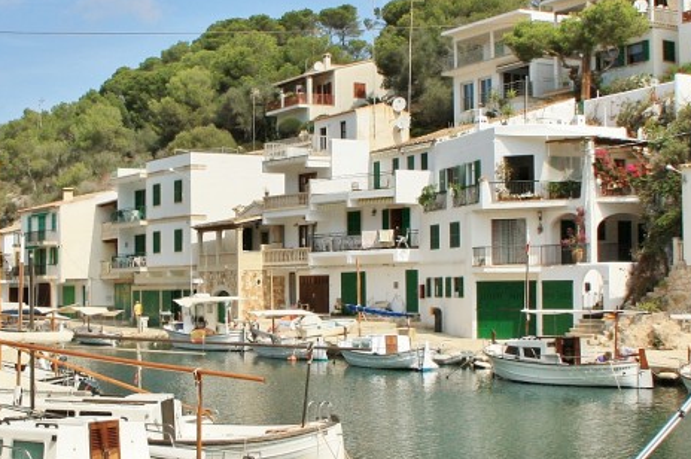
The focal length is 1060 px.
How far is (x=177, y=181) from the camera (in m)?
66.6

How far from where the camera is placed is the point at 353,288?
56508mm

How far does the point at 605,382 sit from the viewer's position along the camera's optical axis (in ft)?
122

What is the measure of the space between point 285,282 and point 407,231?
9580 millimetres

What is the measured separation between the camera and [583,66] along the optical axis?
62.2 metres

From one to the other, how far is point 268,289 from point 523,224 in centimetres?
1743

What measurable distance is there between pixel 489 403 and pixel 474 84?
126 feet

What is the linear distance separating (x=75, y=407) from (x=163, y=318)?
143ft

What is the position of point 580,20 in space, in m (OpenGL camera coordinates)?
(13.14, 11.78, -61.74)

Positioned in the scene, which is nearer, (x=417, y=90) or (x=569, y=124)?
(x=569, y=124)

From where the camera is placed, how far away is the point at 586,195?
48.2m

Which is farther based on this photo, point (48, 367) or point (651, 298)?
point (651, 298)

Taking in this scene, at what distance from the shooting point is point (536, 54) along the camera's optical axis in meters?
63.2

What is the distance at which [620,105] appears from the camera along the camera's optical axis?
54.4 metres

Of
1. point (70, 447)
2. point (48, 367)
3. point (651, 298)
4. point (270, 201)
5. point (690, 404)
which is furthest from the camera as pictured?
point (270, 201)

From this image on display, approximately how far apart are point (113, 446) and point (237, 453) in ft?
10.3

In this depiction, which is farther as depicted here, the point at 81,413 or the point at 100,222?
the point at 100,222

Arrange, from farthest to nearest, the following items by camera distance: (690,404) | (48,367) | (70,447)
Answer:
(48,367), (70,447), (690,404)

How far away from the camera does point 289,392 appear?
118 ft

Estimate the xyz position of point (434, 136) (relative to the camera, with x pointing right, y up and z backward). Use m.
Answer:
(4.57, 4.85, -56.48)

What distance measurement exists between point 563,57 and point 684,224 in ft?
73.3

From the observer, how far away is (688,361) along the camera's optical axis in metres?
37.9

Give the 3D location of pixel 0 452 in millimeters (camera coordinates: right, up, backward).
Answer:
(-6219, -4020, -18665)
